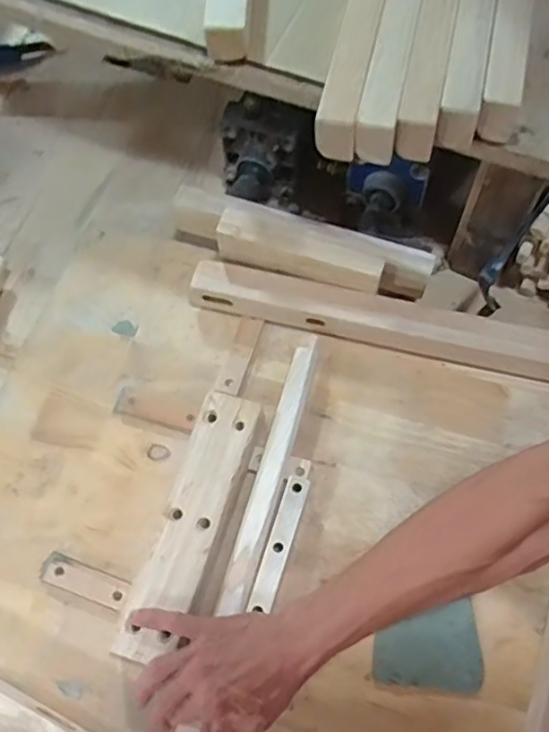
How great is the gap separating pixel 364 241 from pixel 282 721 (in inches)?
18.74

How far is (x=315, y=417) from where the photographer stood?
0.629 metres

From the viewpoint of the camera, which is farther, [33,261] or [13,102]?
[13,102]

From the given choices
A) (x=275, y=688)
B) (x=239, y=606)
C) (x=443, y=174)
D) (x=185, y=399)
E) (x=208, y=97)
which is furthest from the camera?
(x=208, y=97)

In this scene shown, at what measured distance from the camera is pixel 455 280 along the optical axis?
29.14 inches

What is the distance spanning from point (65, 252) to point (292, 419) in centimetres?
37.4

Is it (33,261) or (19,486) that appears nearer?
(19,486)

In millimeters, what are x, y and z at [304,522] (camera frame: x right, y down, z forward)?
(30, 157, 589)

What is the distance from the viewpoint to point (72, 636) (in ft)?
1.823

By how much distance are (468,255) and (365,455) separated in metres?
0.275

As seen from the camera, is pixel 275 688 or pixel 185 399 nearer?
pixel 275 688

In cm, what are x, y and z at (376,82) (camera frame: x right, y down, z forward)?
(8.9, -24.0, 54.6)

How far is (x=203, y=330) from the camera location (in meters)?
0.684

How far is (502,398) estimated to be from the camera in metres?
0.633

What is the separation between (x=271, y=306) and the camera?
0.656 m

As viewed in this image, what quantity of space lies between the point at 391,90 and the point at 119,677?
0.576m

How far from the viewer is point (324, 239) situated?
0.650m

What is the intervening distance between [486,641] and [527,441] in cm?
20.6

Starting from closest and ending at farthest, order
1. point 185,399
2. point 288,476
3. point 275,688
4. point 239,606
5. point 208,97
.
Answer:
1. point 275,688
2. point 239,606
3. point 288,476
4. point 185,399
5. point 208,97

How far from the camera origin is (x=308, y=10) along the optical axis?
608 mm

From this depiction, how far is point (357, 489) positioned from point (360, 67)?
0.383 meters

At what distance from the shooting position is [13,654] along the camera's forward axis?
54.8 cm

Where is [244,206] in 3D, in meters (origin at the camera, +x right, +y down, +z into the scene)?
(-0.030, -0.165, 0.668)
